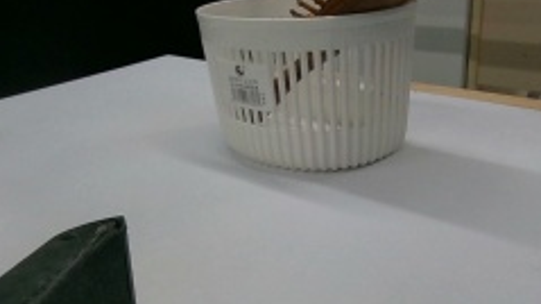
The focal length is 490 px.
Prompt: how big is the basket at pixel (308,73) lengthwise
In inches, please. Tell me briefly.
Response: About 5 in.

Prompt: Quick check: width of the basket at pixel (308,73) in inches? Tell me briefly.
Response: 4 in or so.

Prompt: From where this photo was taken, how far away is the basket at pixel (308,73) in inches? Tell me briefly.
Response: Estimated at 12 in.

